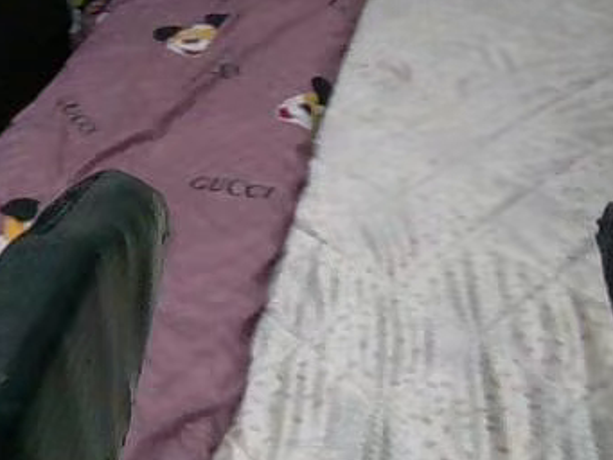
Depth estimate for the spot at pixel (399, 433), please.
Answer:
Approx. 0.527 meters.
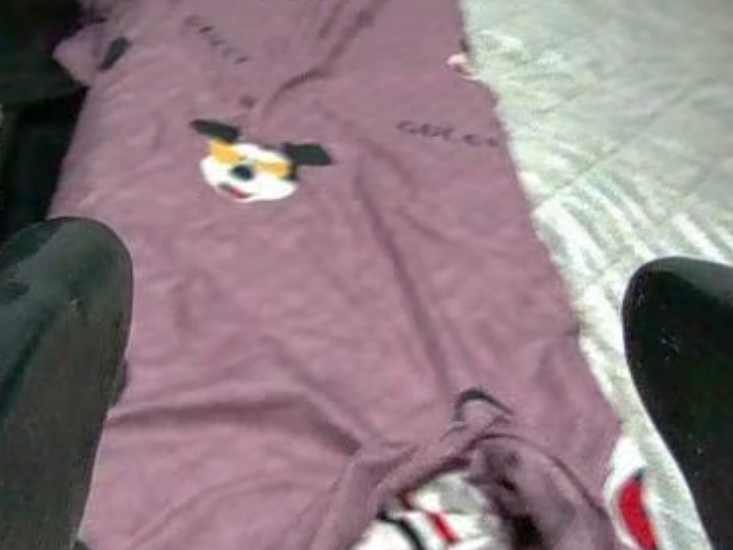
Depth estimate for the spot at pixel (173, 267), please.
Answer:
Approx. 0.629 meters.
